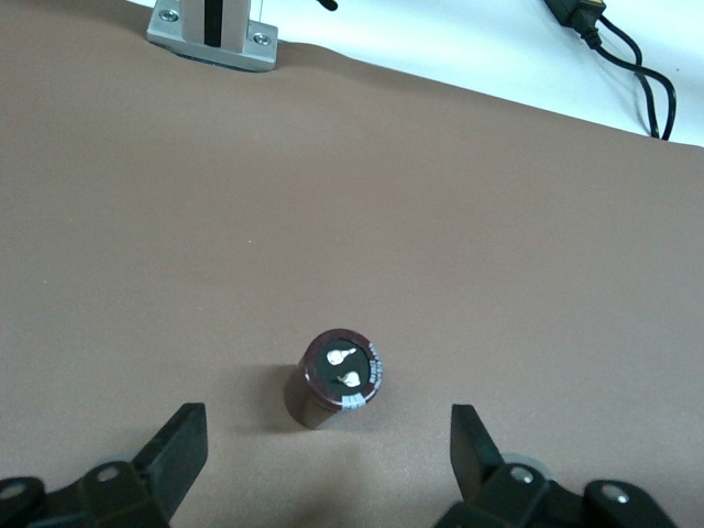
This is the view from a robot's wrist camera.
Before I do anything, I need to know how wide the capacitor located at <336, 378> is. Give it in inches. Leave out the unit.
1.1
